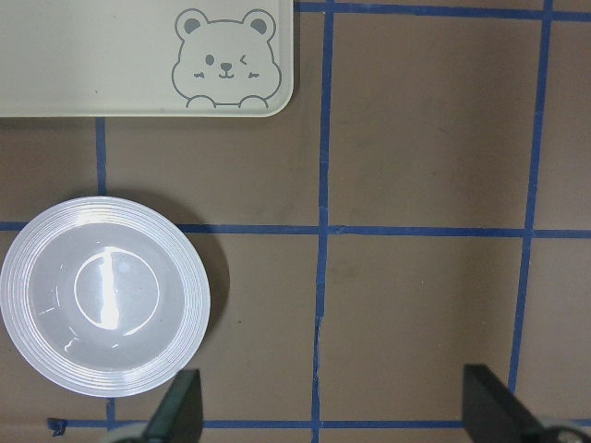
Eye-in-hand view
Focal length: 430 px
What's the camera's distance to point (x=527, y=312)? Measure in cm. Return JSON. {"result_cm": 51}
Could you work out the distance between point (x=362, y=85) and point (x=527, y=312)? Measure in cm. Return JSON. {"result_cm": 33}
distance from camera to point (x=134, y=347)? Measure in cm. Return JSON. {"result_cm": 50}
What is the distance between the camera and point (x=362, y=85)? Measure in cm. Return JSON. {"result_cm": 47}
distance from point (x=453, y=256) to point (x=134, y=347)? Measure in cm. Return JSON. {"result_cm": 38}
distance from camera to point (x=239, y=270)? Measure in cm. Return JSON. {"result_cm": 49}
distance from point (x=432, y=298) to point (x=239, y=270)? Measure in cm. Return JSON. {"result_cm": 23}
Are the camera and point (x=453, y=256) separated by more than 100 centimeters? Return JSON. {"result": false}
